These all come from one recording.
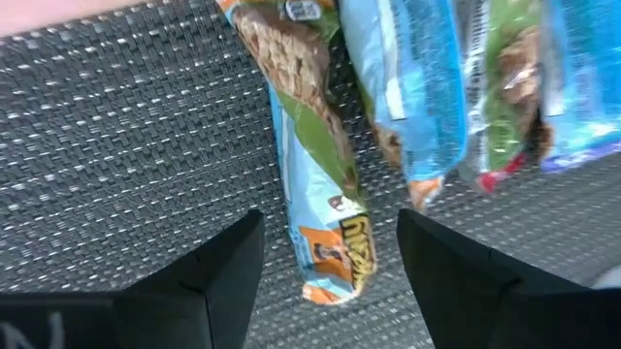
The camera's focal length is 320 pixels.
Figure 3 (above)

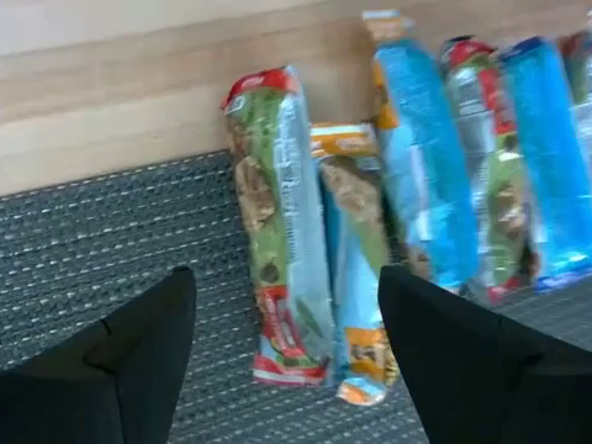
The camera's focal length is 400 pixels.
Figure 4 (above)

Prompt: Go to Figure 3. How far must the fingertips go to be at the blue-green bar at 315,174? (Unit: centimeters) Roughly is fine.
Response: 2 centimetres

